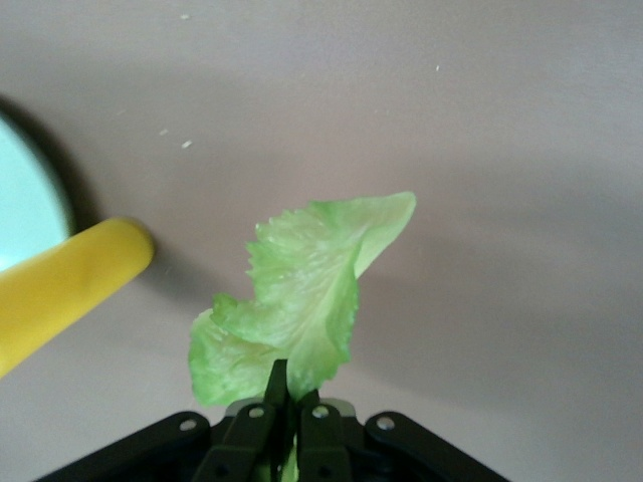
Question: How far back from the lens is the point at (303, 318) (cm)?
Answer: 16.0 cm

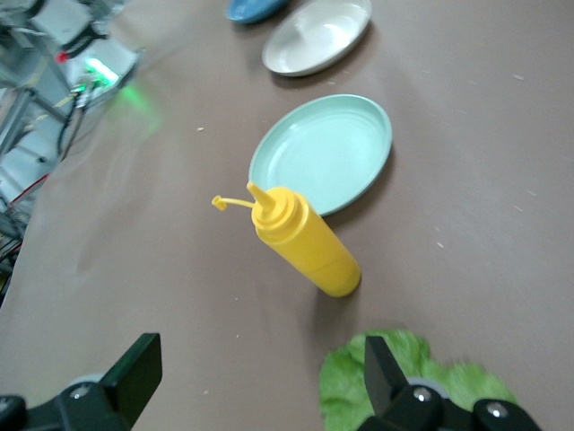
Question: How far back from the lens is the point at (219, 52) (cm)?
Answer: 79.4 cm

